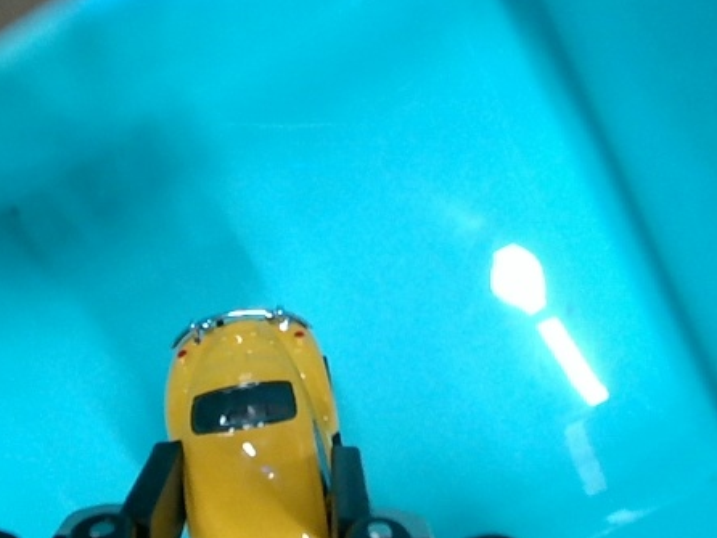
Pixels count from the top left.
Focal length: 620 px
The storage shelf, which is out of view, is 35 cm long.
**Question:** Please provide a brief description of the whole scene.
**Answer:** A yellow toy car resembling a classic Beetle is positioned between two dark gripper fingers at the bottom of the view. Behind it is a smooth turquoise surface, which appears to be the inside of a bin, with bright reflections of light on the right.

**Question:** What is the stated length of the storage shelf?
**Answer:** The storage shelf is stated to be 35 cm long.

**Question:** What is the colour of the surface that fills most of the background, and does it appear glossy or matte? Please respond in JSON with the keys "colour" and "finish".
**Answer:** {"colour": "turquoise blue", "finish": "glossy"}

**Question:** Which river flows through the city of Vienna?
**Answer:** The Danube flows through the city of Vienna.

**Question:** Estimate how far from the lens point (16, 474) is. Use cm. Roughly is fine. Tell me briefly.
**Answer:** The distance between the lens and point (16, 474) is 23 cm.

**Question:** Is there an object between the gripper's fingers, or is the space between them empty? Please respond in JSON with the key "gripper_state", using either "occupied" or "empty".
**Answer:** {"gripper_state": "occupied"}

